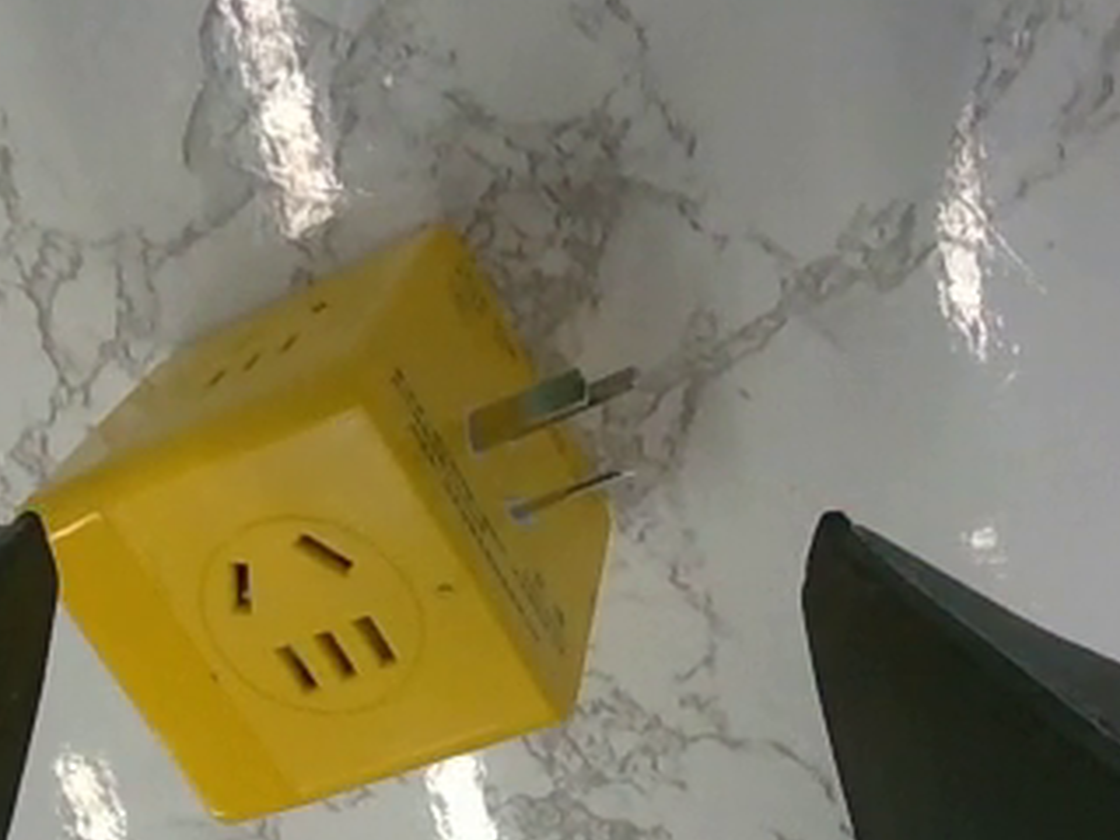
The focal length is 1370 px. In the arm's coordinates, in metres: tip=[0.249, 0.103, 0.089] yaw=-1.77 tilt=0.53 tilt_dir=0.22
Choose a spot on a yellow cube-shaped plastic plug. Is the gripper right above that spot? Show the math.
Yellow cube-shaped plastic plug: at (327, 614)
Going straight down, the gripper lands at: (489, 421)
Offset right in the picture ≈ -0.018 m
Offset up in the picture ≈ -0.023 m
Picture right, in the arm's axes = (cos(yaw), sin(yaw)) = (cos(-1.77), sin(-1.77)) = (-0.198, -0.980)
Picture up, in the arm's axes = (-sin(yaw), cos(yaw)) = (0.980, -0.198)
Move = offset right × picture right + offset up × picture up = -0.018 × (-0.198, -0.980) + (-0.023) × (0.980, -0.198) = (-0.019, 0.022) m
New position = tip + move = (0.249, 0.103) + (-0.019, 0.022) = (0.230, 0.125) m
Length of the move = √((-0.019)² + 0.022²) = 0.029 m
Lined up (within 0.02 m)? 0.029 ≥ 0.02, so no
